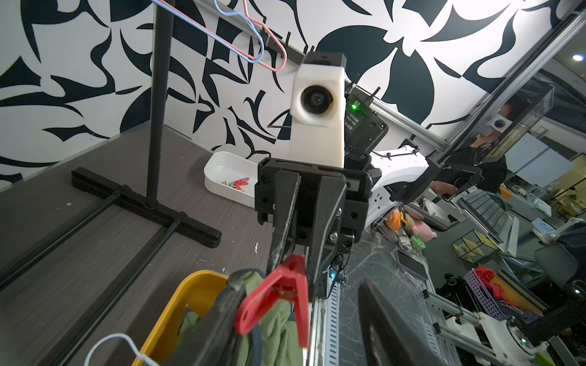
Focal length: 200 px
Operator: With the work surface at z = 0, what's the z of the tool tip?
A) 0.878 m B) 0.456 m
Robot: B) 0.456 m
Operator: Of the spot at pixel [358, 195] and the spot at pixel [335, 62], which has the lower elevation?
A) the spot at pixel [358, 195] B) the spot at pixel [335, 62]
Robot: A) the spot at pixel [358, 195]
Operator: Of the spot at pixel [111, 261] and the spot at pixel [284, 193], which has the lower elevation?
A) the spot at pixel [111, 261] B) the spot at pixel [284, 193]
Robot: A) the spot at pixel [111, 261]
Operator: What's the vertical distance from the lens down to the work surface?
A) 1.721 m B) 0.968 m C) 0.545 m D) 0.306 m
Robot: C) 0.545 m
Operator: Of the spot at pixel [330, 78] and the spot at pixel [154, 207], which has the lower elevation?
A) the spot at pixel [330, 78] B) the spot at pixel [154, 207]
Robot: B) the spot at pixel [154, 207]
